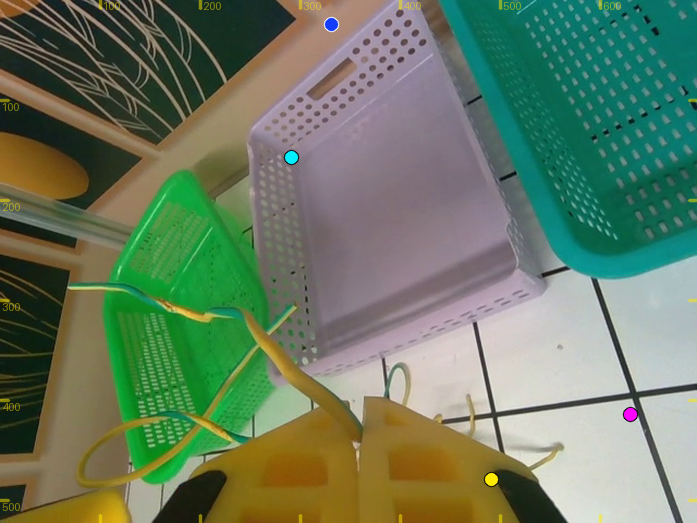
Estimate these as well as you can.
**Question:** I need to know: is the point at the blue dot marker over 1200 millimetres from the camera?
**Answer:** no

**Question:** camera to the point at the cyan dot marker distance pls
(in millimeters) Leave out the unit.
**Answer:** 583

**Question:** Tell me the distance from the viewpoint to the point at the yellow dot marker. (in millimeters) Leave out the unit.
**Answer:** 61

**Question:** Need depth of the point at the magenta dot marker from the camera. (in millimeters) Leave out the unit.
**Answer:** 288

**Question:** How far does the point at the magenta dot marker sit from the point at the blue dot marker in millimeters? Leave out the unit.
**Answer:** 484

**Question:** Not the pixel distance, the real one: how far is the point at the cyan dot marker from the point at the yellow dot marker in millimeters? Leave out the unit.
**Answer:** 560

